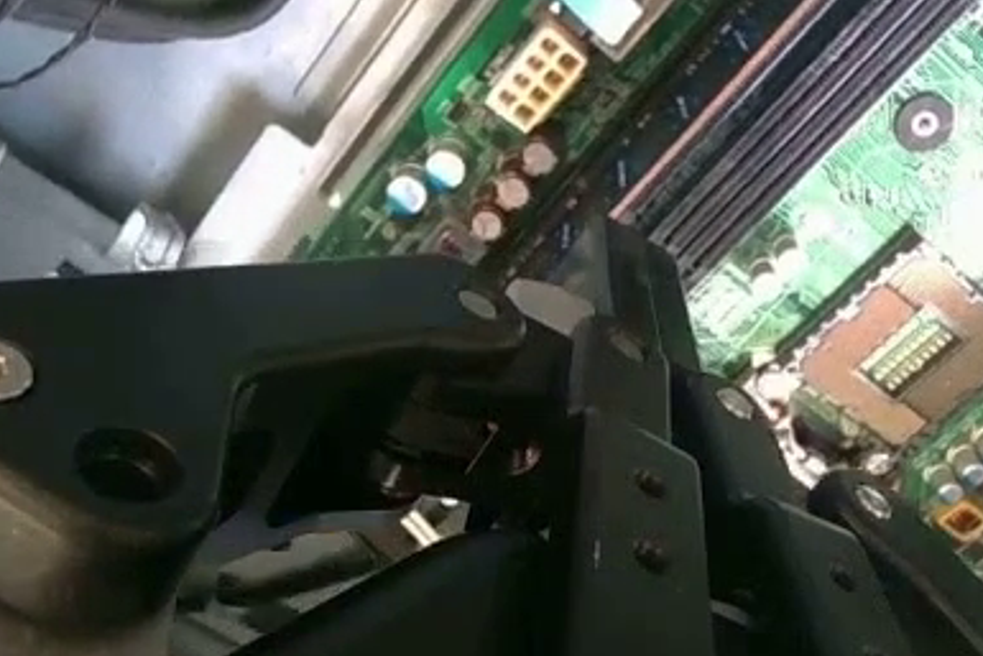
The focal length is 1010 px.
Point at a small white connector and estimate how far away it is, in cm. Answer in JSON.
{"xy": [537, 82], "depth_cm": 18.7}
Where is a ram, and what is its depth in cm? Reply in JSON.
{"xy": [751, 52], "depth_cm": 16.3}
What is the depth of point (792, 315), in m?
0.225
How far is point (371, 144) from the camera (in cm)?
21.5
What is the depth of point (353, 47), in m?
0.210
